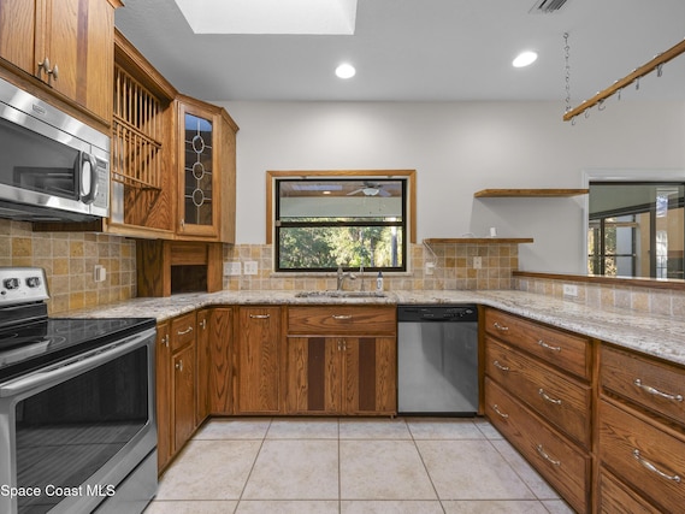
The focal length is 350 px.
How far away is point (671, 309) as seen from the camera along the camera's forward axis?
1673 millimetres

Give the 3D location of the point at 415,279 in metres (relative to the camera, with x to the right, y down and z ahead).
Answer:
(0.65, 0.20, 3.05)

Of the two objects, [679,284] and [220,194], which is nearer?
[679,284]

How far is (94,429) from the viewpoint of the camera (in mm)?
1245

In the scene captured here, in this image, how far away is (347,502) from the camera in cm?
165

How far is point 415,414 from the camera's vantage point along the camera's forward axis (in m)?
2.41

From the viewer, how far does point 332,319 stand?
7.87ft

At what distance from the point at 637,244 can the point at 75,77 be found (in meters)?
4.38

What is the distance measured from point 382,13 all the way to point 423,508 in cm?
257

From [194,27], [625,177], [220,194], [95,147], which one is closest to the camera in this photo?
[95,147]

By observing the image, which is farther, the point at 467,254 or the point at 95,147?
the point at 467,254

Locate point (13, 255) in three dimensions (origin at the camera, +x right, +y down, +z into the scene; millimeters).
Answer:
(-1516, -6, 1572)

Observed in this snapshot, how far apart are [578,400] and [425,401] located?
109 cm

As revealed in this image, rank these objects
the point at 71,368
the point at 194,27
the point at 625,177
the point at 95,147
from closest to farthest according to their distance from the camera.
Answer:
the point at 71,368, the point at 95,147, the point at 194,27, the point at 625,177

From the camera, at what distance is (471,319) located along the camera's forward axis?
2.41 meters

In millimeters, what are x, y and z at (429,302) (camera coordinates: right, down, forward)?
(595, 314, 2387)

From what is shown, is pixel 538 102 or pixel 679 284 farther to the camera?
pixel 538 102

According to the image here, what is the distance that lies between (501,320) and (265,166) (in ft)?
7.26

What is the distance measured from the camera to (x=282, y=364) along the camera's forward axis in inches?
94.3

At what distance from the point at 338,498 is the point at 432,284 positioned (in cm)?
185

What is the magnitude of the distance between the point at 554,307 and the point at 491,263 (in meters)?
1.14

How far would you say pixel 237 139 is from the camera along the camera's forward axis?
3.02 metres

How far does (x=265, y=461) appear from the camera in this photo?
1.95m
